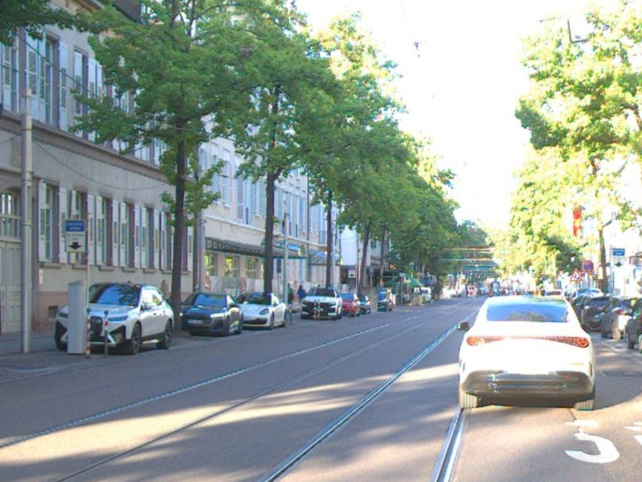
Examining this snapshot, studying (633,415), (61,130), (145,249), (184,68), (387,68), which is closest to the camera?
(633,415)

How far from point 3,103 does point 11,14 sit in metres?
13.8

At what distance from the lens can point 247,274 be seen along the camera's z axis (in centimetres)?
7371

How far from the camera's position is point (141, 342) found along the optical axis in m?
33.4

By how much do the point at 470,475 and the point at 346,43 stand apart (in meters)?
50.5

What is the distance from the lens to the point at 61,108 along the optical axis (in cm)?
4393

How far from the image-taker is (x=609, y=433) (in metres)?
13.7

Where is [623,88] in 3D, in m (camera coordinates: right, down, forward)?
(9.24, -4.47, 38.76)

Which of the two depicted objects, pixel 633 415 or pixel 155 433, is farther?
pixel 633 415

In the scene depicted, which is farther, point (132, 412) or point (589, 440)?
point (132, 412)

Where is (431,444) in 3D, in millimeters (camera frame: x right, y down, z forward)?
(1115, 1958, 12927)

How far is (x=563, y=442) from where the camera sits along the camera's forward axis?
12.8 metres

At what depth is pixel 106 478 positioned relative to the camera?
11145 mm

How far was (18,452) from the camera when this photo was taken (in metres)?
13.4

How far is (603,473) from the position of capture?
1057cm

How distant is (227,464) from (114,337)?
21.3 meters

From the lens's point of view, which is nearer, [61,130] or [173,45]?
[173,45]

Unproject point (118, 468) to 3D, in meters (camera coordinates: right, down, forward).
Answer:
(-1.81, 1.96, 11.92)

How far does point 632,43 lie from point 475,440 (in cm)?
2917

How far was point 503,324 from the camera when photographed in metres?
16.2

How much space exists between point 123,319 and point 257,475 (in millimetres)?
22240

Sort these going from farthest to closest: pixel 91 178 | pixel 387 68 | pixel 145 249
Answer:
pixel 387 68 > pixel 145 249 > pixel 91 178

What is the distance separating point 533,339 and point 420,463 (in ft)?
15.3
